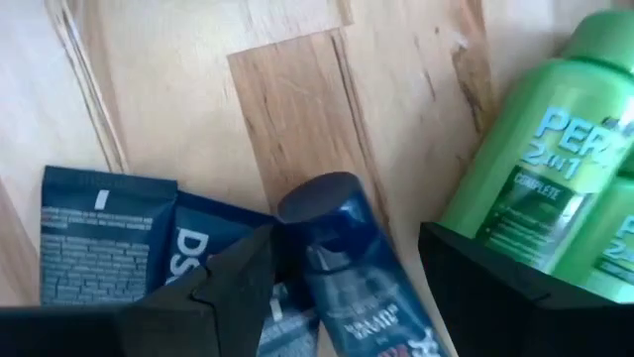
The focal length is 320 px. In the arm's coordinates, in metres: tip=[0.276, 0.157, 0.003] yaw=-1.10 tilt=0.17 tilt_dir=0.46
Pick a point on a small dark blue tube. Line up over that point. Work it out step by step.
Small dark blue tube: at (346, 259)
Where the gripper would land: (354, 234)
Gap right in the picture ≈ -0.004 m
Gap up in the picture ≈ -0.003 m
Picture right, in the arm's axes = (cos(yaw), sin(yaw)) = (cos(-1.10), sin(-1.10)) = (0.454, -0.891)
Picture up, in the arm's axes = (-sin(yaw), cos(yaw)) = (0.891, 0.454)
Move = gap right × picture right + gap up × picture up = -0.004 × (0.454, -0.891) + (-0.003) × (0.891, 0.454) = (-0.004, 0.002) m
New position = tip + move = (0.276, 0.157) + (-0.004, 0.002) = (0.272, 0.159) m
Distance to move = √((-0.004)² + 0.002²) = 0.004 m
Already lined up (within 0.02 m)? 0.004 < 0.02, so yes
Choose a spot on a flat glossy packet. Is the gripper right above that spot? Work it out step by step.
Flat glossy packet: at (104, 233)
Where the gripper would land: (354, 234)
Gap right in the picture ≈ -0.083 m
Gap up in the picture ≈ 0.001 m
Picture right, in the arm's axes = (cos(yaw), sin(yaw)) = (cos(-1.10), sin(-1.10)) = (0.454, -0.891)
Picture up, in the arm's axes = (-sin(yaw), cos(yaw)) = (0.891, 0.454)
Move = gap right × picture right + gap up × picture up = -0.083 × (0.454, -0.891) + 0.001 × (0.891, 0.454) = (-0.037, 0.074) m
New position = tip + move = (0.276, 0.157) + (-0.037, 0.074) = (0.239, 0.231) m
Distance to move = √((-0.037)² + 0.074²) = 0.083 m
Lined up (within 0.02 m)? 0.083 ≥ 0.02, so no
